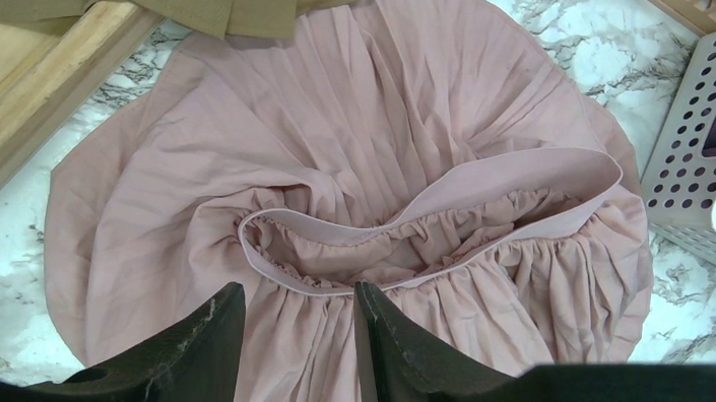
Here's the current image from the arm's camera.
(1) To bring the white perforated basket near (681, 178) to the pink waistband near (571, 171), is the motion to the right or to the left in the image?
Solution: left
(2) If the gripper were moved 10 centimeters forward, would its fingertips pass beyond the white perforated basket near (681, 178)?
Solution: nope
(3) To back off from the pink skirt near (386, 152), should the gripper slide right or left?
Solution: left
